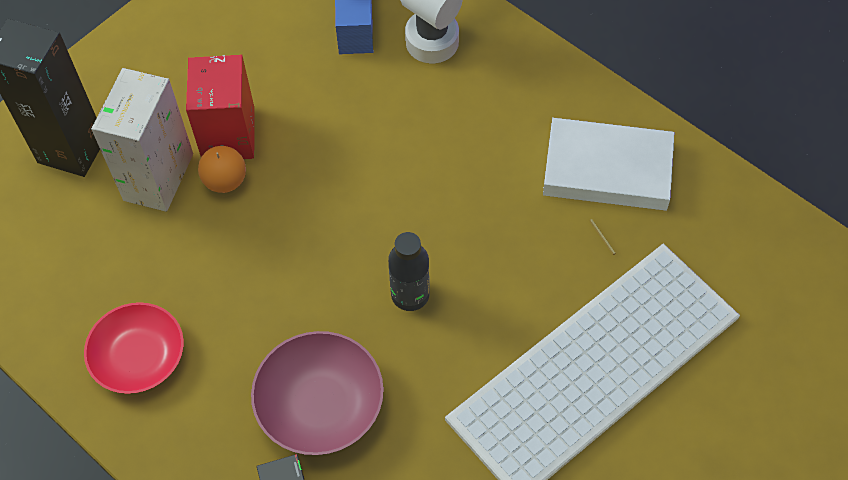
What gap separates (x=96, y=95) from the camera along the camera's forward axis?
5.431 ft

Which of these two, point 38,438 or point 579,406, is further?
point 38,438

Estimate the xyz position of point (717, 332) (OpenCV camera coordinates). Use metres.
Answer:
(0.353, 0.111, 1.457)

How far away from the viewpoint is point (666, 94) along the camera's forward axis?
2.388 meters

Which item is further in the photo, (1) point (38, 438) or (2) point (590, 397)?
(1) point (38, 438)

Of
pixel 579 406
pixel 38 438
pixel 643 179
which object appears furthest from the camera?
pixel 38 438

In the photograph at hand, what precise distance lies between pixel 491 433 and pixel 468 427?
27 millimetres

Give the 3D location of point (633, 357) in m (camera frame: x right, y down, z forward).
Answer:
(0.249, 0.139, 1.439)

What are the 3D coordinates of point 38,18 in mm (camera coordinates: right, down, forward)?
(-795, -457, 2501)

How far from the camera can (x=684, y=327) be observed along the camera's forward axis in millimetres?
1460

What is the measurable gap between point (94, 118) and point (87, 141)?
3.1 centimetres

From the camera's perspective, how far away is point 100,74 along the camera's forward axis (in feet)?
5.487

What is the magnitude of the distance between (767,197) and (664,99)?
0.849 m

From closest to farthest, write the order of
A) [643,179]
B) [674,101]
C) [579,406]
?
[579,406] < [643,179] < [674,101]

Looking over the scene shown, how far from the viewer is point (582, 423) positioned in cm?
139.9

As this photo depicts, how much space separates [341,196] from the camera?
1.572m

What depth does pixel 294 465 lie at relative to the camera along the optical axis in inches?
53.40

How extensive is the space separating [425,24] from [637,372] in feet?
1.790

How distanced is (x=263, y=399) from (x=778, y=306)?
0.635 metres

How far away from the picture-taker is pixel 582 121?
159.0cm

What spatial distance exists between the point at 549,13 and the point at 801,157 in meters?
0.583

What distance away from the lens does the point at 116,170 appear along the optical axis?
4.931ft

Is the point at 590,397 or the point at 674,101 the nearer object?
the point at 590,397
